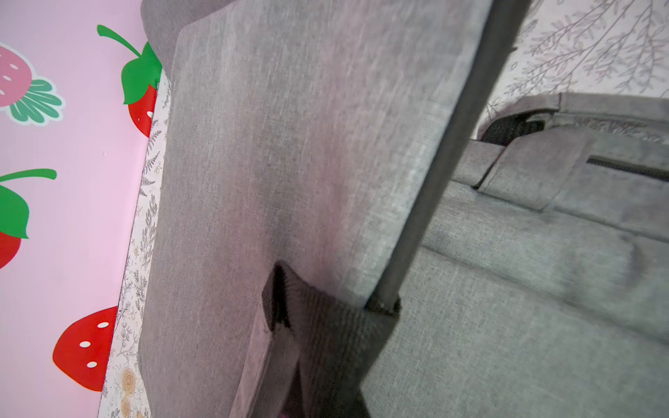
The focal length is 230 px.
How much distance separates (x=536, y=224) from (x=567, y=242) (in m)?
0.015

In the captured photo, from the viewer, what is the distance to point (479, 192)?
0.488ft

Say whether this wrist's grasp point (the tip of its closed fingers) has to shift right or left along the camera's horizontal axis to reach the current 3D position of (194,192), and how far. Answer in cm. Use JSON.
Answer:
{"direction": "left", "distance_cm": 10.0}

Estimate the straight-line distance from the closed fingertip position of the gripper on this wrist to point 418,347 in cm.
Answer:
7.1

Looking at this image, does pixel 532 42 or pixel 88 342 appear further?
pixel 88 342

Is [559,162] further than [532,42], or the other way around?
[532,42]

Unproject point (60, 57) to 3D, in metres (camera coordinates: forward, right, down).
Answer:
(0.290, -0.333, -0.181)

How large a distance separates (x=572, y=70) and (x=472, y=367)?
191mm

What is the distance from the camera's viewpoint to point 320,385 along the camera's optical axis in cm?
6.2

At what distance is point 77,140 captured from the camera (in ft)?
1.024

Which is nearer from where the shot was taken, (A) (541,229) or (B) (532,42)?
(A) (541,229)

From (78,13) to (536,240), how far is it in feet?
1.724

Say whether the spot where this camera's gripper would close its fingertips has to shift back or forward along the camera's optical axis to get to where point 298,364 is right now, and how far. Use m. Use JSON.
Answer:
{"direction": "back", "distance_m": 0.024}

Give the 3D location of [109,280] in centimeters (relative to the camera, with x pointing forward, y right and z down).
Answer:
(36.7, -34.6, 10.0)

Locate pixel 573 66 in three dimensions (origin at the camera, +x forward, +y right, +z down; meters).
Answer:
(0.157, 0.164, -0.092)

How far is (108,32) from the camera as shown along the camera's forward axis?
0.320 meters

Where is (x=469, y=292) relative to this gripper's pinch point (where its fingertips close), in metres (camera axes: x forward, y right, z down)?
(0.034, 0.078, -0.009)

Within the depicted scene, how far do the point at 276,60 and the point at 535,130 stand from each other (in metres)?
0.176

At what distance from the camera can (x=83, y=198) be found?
12.76 inches

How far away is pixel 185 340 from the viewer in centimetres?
17.6

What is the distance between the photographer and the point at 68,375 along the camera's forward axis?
358mm

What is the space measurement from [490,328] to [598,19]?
0.655 feet

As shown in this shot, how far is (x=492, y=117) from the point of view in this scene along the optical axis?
0.175m

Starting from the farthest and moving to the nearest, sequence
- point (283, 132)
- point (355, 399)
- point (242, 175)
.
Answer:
point (242, 175) > point (283, 132) > point (355, 399)

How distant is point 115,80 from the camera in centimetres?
33.6

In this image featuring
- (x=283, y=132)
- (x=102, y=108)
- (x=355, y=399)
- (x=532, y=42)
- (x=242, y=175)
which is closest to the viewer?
(x=355, y=399)

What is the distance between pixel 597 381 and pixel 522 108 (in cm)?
15.4
